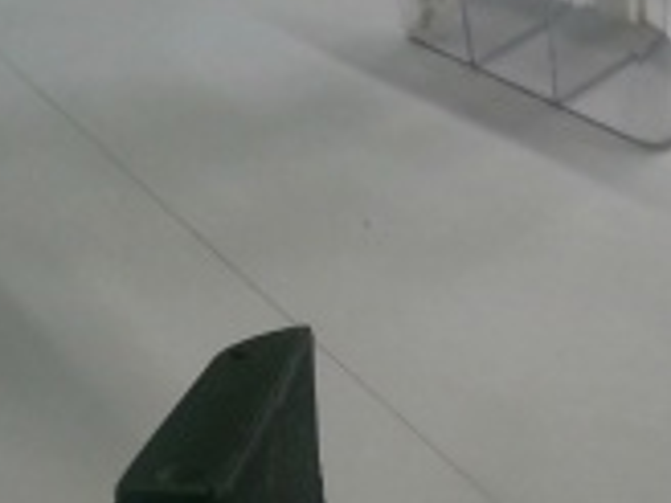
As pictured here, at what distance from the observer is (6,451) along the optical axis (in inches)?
8.93

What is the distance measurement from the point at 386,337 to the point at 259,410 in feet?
0.48

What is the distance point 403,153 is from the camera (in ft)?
0.94

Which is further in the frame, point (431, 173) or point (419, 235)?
point (431, 173)

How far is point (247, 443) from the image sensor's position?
2.98 inches

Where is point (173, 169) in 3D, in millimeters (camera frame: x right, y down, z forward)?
(-52, -26, 310)

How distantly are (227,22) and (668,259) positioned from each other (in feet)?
0.76

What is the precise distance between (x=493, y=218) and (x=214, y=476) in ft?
0.62

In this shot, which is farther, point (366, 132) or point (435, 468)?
point (366, 132)

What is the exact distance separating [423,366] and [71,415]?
0.293ft

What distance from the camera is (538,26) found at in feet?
0.89

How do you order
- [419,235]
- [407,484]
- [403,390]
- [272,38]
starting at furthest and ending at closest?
1. [272,38]
2. [419,235]
3. [403,390]
4. [407,484]

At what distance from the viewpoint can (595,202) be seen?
246mm

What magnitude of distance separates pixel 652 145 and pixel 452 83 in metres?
0.08

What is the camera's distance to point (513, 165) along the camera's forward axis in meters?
0.27

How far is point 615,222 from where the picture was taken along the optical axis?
9.37 inches

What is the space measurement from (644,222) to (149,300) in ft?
0.46

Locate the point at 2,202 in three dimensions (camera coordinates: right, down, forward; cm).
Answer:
(-10.9, -1.5, 31.8)

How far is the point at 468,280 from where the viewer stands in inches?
9.20

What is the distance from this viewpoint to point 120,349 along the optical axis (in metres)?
0.25

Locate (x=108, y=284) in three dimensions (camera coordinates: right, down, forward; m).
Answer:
(-0.064, 0.010, 0.269)

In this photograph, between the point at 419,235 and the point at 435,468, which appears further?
the point at 419,235

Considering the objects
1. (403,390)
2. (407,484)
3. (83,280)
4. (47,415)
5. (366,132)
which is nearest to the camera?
(407,484)
